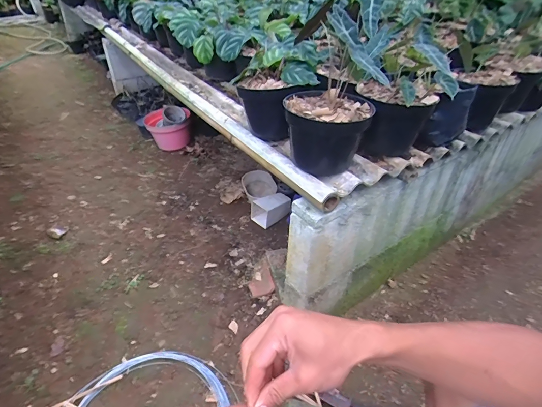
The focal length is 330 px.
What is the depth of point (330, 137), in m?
0.603
